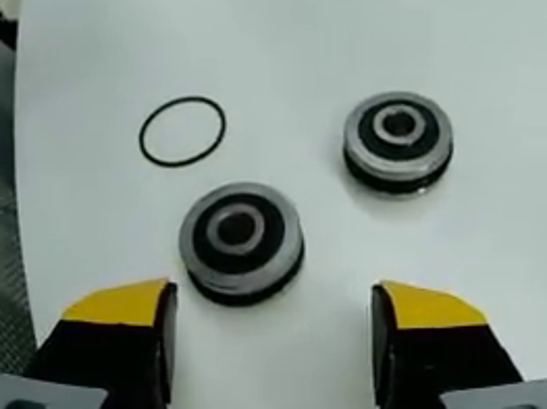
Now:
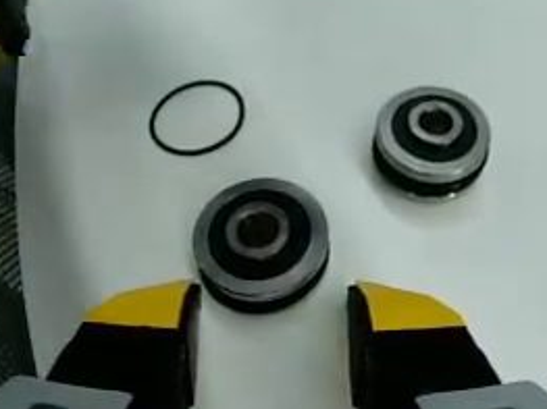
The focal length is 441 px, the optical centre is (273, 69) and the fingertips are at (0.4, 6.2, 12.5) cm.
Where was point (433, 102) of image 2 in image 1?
[397, 106]
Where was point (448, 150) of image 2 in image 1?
[411, 149]
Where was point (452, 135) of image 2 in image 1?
[415, 136]
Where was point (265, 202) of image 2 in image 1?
[243, 204]
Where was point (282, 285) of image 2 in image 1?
[260, 278]
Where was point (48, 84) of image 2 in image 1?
[40, 102]
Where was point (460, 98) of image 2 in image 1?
[424, 101]
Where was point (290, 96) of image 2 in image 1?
[267, 107]
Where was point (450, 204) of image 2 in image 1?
[416, 200]
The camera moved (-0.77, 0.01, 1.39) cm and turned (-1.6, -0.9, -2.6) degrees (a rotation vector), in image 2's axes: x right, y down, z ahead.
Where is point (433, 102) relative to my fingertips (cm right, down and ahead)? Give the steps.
Match in image 1: (397, 106)
Lens distortion: too large to triangulate
Estimated depth ≈ 15.2 cm
Right of the camera ≈ 5.8 cm
Down from the camera ≈ 1.2 cm
From the fingertips = (right, down, depth) − fingertips = (5.8, 1.2, 15.2) − (0.4, 6.2, 12.5) = (5.4, -5.0, 2.7) cm
Is that point where the fingertips would close? no
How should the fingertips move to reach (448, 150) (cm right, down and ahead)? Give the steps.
Match in image 1: (411, 149)
Lens distortion: too large to triangulate
Estimated depth ≈ 13.9 cm
Right of the camera ≈ 5.9 cm
Down from the camera ≈ 2.7 cm
From the fingertips = (right, down, depth) − fingertips = (5.9, 2.7, 13.9) − (0.4, 6.2, 12.5) = (5.5, -3.5, 1.4) cm
Is that point where the fingertips would close? no
